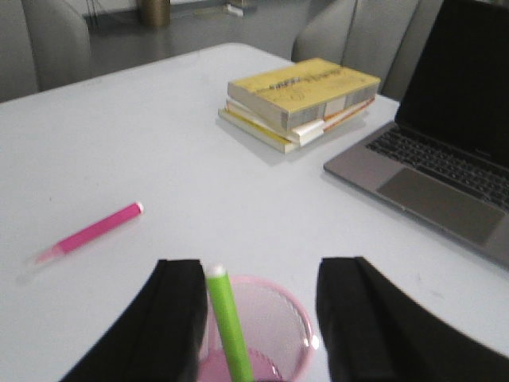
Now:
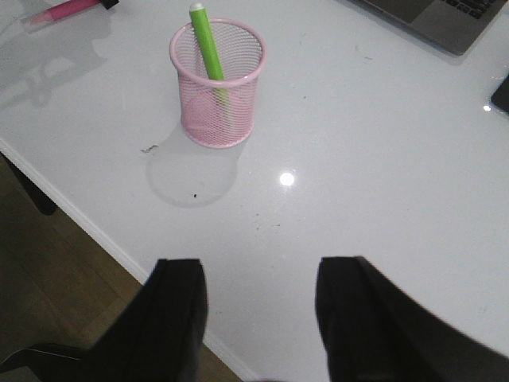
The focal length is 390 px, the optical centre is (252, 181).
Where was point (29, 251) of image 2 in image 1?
out of view
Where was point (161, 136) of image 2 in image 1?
out of view
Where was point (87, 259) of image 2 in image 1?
out of view
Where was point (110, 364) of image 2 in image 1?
on the gripper
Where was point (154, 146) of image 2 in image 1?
out of view
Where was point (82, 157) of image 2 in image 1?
out of view
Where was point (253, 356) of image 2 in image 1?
out of view
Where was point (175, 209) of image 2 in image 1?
out of view
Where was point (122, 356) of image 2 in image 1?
on the gripper
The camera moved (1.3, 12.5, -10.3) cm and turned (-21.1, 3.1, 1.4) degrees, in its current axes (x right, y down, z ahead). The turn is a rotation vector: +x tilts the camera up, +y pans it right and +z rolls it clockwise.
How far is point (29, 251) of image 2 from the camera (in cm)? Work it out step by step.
Same point in image 1: out of view, so can't triangulate
Estimated depth ≈ 117.1 cm
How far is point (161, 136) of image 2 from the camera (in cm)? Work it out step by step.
Same point in image 1: out of view, so can't triangulate
Estimated depth ≈ 42.8 cm
